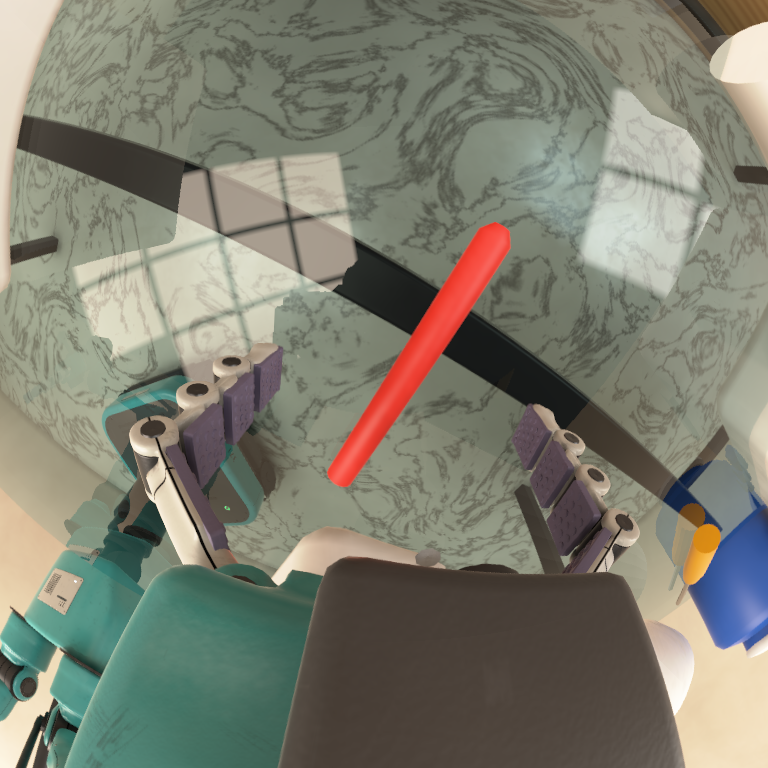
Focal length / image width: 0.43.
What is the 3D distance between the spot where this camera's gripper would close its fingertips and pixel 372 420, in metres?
0.022

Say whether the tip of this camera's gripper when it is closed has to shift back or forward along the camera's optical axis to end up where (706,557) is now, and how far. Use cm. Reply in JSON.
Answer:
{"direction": "forward", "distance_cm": 8.9}

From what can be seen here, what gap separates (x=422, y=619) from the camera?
0.019m

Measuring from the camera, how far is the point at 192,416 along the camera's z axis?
8.6 centimetres

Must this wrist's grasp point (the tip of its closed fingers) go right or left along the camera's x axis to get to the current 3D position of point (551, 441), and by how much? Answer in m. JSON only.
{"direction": "right", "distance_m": 0.058}

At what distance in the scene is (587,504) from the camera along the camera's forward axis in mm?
87

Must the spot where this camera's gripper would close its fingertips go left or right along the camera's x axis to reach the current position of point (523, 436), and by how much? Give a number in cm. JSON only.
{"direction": "right", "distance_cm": 5.6}

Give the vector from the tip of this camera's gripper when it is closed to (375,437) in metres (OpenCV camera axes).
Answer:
(-0.014, 0.021, 0.014)

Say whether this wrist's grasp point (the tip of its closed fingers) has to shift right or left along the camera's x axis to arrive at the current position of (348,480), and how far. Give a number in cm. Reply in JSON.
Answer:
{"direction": "left", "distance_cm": 2.9}

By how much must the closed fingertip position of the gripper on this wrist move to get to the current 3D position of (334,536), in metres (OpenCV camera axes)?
(-0.042, 0.096, 0.051)

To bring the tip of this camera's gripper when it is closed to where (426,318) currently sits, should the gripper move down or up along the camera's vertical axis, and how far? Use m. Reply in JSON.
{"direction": "up", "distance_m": 0.034}

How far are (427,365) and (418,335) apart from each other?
0.046 ft

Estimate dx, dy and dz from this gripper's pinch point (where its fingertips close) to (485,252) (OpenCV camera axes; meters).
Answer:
(0.032, -0.059, -0.028)

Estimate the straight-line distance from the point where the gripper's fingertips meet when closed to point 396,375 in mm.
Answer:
10

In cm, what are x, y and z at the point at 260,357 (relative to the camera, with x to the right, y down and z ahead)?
(-5.0, -1.1, 12.6)

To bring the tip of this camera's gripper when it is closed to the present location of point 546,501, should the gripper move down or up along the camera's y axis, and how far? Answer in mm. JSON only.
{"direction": "down", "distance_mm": 40}

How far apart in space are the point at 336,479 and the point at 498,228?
0.150 m

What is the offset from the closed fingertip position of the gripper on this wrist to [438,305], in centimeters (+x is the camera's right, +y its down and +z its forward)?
(1.4, -3.9, -1.4)

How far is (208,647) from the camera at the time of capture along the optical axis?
0.085 feet
